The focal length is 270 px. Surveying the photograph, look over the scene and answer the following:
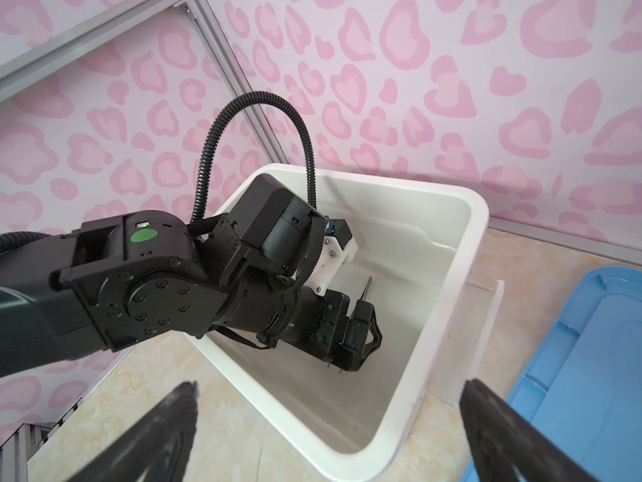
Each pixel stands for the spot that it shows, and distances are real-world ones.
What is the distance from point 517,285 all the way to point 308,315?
273mm

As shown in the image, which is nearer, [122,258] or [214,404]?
[122,258]

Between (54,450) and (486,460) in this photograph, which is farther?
(54,450)

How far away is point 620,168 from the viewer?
0.942 ft

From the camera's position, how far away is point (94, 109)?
47.7 cm

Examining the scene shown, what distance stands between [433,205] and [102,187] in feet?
1.898

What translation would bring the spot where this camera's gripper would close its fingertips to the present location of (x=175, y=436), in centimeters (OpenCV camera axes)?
(-4.5, 0.4, -1.2)

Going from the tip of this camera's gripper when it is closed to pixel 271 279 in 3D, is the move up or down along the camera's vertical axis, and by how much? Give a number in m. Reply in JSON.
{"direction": "up", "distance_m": 0.021}

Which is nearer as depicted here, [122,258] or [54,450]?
[122,258]

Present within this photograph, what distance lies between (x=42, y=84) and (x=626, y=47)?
0.727 meters

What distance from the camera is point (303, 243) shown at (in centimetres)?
21.7

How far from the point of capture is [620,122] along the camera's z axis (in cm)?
26.4

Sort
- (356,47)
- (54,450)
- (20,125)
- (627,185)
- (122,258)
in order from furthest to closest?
1. (54,450)
2. (20,125)
3. (356,47)
4. (627,185)
5. (122,258)

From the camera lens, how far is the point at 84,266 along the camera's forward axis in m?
0.151

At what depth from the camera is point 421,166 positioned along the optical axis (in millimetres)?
461

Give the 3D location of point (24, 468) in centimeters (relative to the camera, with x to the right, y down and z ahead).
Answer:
(-49.6, 35.6, 46.3)

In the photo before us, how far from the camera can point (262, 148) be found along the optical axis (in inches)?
28.24

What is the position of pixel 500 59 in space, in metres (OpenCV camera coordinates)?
(0.199, -0.187, 0.293)

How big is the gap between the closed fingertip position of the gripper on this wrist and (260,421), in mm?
330

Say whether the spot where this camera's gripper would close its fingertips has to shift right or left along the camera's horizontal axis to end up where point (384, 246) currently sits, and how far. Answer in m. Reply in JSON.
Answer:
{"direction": "right", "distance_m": 0.086}

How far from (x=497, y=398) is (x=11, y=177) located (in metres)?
0.656

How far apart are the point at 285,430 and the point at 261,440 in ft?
0.700

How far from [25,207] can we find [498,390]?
0.721m

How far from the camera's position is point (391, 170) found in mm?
513

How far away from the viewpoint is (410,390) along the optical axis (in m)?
0.166

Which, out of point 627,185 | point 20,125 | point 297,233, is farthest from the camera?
point 20,125

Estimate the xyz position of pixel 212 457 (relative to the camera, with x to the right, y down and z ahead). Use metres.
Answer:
(-0.142, 0.267, 0.358)
